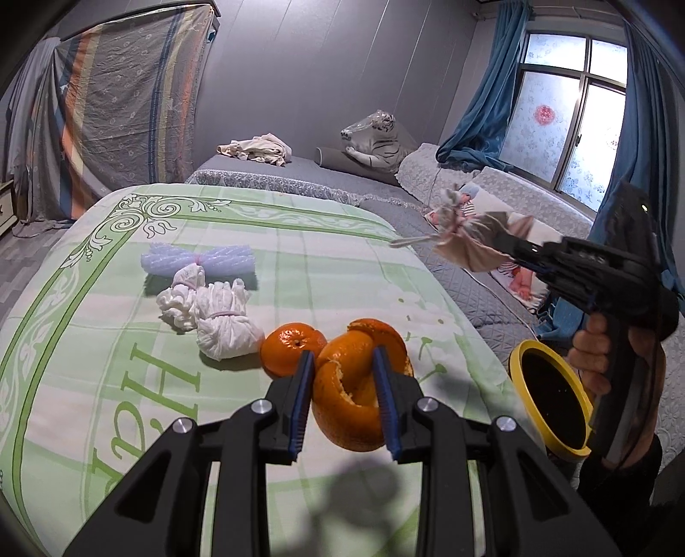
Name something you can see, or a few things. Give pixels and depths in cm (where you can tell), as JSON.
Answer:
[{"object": "whole orange", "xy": [287, 345], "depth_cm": 22.1}, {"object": "orange peel", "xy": [351, 411], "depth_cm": 9.7}, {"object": "bed", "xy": [64, 326]}]

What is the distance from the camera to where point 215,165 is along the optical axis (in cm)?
123.7

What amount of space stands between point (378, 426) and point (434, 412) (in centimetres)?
3.3

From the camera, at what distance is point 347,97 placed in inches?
71.02

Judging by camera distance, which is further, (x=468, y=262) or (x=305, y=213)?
(x=305, y=213)

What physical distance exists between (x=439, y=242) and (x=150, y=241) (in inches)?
15.66

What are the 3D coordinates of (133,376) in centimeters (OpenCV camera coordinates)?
(-18.3, 7.5, 16.7)

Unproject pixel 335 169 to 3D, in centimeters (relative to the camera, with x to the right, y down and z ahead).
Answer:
(-6.1, -95.9, 192.6)

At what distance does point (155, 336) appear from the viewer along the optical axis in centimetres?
21.0

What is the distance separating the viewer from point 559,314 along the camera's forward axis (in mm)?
743

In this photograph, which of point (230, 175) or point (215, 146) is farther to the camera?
point (215, 146)

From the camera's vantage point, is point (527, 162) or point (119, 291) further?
point (527, 162)

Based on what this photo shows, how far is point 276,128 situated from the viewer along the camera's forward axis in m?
1.832

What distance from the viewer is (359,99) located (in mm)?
1837

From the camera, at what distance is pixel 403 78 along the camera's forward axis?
1.769 metres

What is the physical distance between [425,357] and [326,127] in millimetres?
2220

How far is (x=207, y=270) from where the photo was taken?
29.0 cm

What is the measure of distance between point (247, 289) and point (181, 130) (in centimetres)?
169.2
